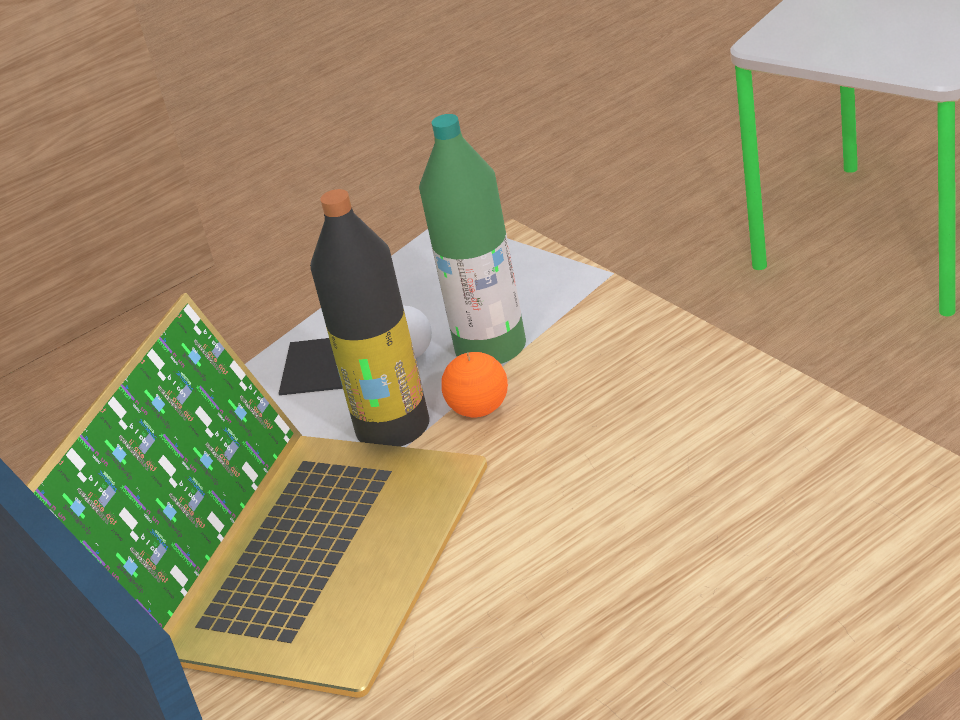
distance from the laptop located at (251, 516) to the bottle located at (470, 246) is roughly 0.39 m
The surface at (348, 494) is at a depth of 1.85 m.
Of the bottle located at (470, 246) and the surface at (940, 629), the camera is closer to the surface at (940, 629).
